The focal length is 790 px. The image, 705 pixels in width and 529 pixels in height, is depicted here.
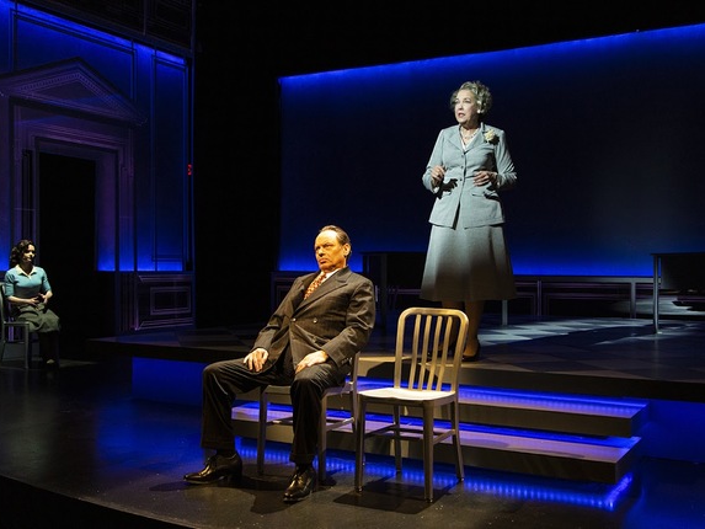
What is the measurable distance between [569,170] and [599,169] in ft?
1.07

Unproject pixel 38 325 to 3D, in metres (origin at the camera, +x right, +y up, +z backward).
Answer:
(-2.74, -0.53, -6.91)

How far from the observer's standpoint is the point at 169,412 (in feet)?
16.7

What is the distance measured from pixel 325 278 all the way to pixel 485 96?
1.31m

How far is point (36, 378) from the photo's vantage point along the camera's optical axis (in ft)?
21.0

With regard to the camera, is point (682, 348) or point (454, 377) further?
point (682, 348)

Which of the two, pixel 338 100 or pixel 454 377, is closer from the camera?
pixel 454 377

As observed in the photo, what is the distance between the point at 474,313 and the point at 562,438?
79 centimetres

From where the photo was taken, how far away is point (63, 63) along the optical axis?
8087 mm

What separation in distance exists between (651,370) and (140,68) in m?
7.04

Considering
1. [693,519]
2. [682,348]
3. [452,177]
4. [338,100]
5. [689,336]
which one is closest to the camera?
[693,519]

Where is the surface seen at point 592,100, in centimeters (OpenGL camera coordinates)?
(260, 178, -859)

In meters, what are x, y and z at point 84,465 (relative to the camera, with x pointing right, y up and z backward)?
(-1.27, -0.95, -3.74)

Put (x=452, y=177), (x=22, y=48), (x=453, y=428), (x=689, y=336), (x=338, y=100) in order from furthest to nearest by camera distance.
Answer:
1. (x=338, y=100)
2. (x=22, y=48)
3. (x=689, y=336)
4. (x=452, y=177)
5. (x=453, y=428)

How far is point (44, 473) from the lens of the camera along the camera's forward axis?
358 centimetres

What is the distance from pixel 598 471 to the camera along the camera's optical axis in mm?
3354

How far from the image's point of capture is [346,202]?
10000 mm

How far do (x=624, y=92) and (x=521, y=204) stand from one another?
1607mm

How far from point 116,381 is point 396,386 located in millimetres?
3507

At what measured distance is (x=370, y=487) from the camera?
341cm

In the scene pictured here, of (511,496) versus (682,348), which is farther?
(682,348)

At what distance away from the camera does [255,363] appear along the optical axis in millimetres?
3534

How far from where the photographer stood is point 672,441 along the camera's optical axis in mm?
3877
